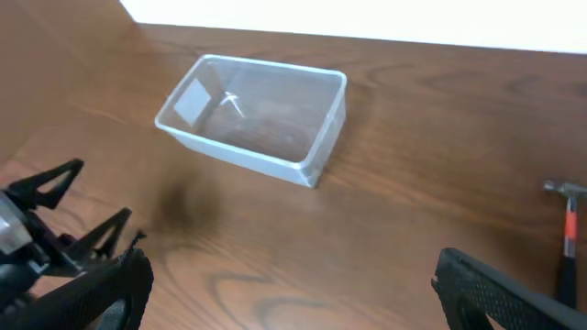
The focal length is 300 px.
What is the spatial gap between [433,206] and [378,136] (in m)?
0.15

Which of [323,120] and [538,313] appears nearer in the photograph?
[538,313]

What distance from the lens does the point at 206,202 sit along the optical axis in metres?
0.55

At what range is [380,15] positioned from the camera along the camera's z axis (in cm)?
58.3

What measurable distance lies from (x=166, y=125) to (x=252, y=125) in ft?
0.54

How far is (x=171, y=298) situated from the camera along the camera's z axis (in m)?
0.47

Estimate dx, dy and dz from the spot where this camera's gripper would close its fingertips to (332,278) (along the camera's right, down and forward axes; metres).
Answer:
(0.060, 0.129, 0.330)

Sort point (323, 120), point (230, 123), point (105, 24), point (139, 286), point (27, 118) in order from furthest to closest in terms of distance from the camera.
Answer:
point (105, 24)
point (27, 118)
point (230, 123)
point (323, 120)
point (139, 286)

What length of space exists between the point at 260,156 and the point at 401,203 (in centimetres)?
22.4

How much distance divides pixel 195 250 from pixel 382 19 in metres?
0.56

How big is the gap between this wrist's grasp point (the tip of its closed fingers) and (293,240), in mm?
382

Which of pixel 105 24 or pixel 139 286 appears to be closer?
pixel 139 286

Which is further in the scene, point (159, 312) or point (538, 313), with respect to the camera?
point (159, 312)

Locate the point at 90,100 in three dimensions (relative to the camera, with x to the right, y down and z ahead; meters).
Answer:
(-0.550, -0.174, 0.809)

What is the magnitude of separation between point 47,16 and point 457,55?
98.4cm

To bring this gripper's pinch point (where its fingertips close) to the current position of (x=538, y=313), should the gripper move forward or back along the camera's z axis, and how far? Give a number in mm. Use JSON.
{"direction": "back", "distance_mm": 34}

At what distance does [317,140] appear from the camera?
42.8cm

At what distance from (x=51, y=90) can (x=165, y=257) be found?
65.6cm

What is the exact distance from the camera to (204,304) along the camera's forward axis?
45.5 centimetres

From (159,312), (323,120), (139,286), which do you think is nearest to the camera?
(139,286)

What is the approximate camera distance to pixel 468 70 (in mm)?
532

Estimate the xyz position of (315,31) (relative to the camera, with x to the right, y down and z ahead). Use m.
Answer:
(0.058, -0.307, 0.689)

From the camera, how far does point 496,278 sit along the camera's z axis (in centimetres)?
7.2

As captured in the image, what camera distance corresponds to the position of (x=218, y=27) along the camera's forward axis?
813 mm

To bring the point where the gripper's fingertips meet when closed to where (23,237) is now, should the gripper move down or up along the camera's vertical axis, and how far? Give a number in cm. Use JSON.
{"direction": "down", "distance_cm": 4.5}

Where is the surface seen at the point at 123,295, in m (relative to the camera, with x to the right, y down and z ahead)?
(-0.046, 0.036, 0.081)

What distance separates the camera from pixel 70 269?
342 mm
